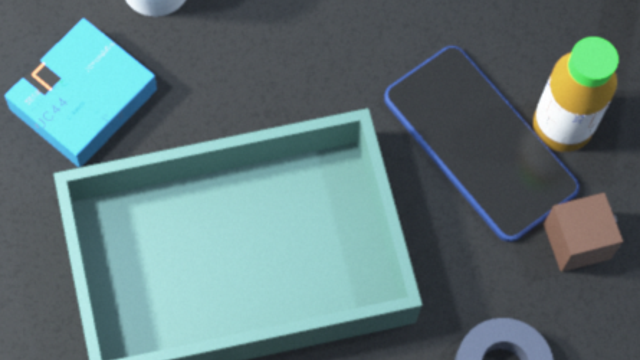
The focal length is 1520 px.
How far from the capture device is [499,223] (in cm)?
107.8

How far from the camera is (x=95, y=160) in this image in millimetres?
1092

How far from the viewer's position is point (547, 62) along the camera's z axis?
113.5 cm

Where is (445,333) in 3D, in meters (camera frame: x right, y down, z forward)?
(0.086, 0.106, 1.055)

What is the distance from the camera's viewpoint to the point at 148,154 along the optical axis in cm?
105.0

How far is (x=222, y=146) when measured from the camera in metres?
1.05

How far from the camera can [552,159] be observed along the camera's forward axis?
109.7 centimetres

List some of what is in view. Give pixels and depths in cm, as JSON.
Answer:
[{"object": "cube", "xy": [583, 232], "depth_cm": 104.7}]

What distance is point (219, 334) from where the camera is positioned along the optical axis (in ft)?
3.43

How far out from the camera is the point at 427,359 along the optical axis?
1048mm
